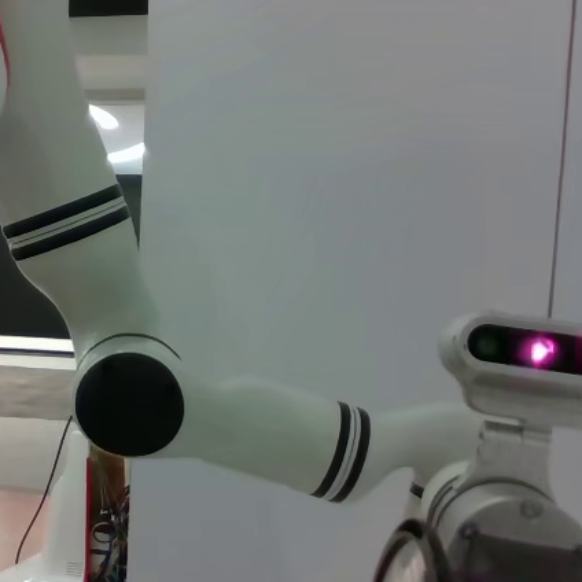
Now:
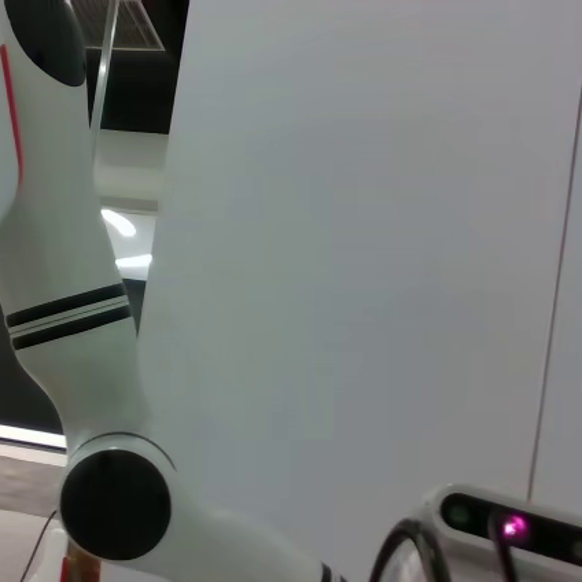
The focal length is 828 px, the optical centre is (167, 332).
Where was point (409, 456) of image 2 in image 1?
[423, 321]
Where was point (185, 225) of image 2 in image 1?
[175, 112]
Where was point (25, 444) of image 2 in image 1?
[34, 352]
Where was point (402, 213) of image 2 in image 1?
[399, 73]
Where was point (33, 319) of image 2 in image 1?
[33, 229]
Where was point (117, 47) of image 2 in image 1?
out of view
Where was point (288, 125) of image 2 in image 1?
out of view
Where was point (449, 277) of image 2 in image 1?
[451, 135]
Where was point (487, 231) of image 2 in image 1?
[488, 82]
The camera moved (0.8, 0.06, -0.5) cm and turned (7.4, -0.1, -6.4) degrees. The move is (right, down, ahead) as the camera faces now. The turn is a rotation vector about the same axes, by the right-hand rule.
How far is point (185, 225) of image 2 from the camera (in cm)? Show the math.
Same point in image 1: (175, 112)
Lens distortion: small
With the camera's turn undone = (175, 112) rotated by (-7.4, 0.1, 6.4) degrees = (194, 225)
Disparity in x = 194 − 185 = 9 px, too small to triangulate
Depth by eye ≈ 75.2 cm
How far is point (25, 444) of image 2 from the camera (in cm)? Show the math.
Same point in image 1: (34, 352)
Lens distortion: small
With the camera's turn undone = (34, 352) rotated by (-7.4, 0.1, 6.4) degrees = (27, 445)
Disparity in x = 27 − 25 = 2 px, too small to triangulate
Depth by eye ≈ 335.2 cm
